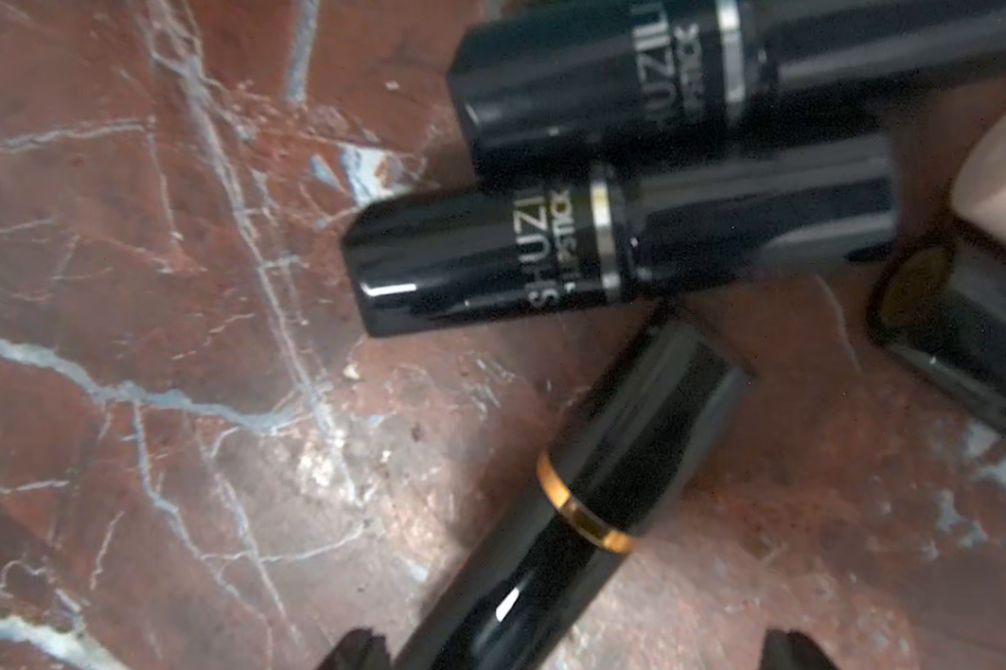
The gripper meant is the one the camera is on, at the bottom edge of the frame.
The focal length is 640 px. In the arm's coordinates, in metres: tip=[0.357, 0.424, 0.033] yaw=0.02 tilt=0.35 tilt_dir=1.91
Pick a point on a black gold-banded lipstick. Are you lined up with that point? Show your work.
Black gold-banded lipstick: pixel (567, 527)
Going straight down, the gripper lands at: (578, 638)
Offset right in the picture ≈ -0.002 m
Offset up in the picture ≈ 0.018 m
Picture right, in the arm's axes = (cos(yaw), sin(yaw)) = (cos(0.02), sin(0.02)) = (1.000, 0.020)
Picture up, in the arm's axes = (-sin(yaw), cos(yaw)) = (-0.020, 1.000)
Move = offset right × picture right + offset up × picture up = -0.002 × (1.000, 0.020) + 0.018 × (-0.020, 1.000) = (-0.002, 0.018) m
New position = tip + move = (0.357, 0.424) + (-0.002, 0.018) = (0.355, 0.442) m
Length of the move = √((-0.002)² + 0.018²) = 0.018 m
Lined up (within 0.02 m)? 0.018 < 0.02, so yes
